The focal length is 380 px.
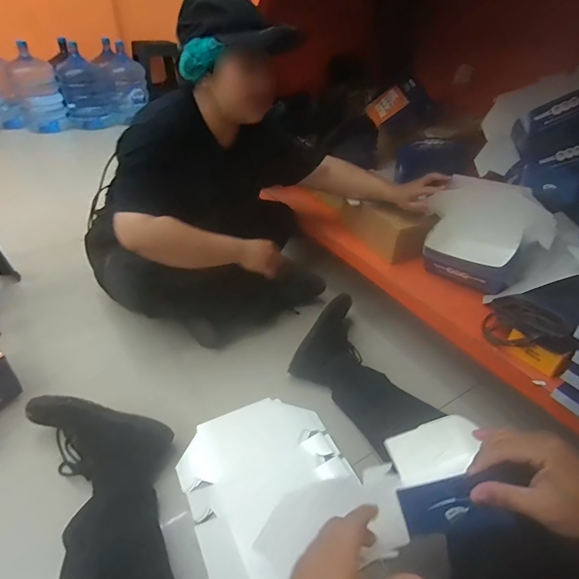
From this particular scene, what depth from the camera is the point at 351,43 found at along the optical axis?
4.008ft

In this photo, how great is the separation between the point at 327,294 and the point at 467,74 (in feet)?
3.061

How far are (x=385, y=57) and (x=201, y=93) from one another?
813mm

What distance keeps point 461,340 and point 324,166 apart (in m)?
0.586

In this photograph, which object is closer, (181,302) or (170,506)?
(170,506)

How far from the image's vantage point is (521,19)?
1.015m

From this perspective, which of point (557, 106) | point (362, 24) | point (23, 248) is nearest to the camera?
point (557, 106)

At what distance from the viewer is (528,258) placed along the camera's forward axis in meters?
0.886

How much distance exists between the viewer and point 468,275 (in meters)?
0.890

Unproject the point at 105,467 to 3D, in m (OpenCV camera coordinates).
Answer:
(-0.328, 0.317, 0.678)

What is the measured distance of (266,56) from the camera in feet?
2.603

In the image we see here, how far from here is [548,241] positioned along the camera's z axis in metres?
0.828

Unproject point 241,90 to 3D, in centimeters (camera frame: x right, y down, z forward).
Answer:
(-10.1, -41.9, 80.0)

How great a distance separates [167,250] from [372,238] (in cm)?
53.6

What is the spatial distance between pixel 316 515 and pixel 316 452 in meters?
0.228

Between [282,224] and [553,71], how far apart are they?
0.901 meters

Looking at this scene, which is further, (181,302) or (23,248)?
(23,248)

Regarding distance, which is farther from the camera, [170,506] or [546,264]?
[546,264]

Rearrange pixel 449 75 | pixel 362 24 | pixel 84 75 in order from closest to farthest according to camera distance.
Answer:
pixel 362 24
pixel 449 75
pixel 84 75

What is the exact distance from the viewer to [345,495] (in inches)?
22.08

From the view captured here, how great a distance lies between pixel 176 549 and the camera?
60.2 centimetres

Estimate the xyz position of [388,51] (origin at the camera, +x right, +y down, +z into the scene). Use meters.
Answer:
(0.336, -0.808, 1.292)

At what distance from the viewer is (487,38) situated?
1.159 m
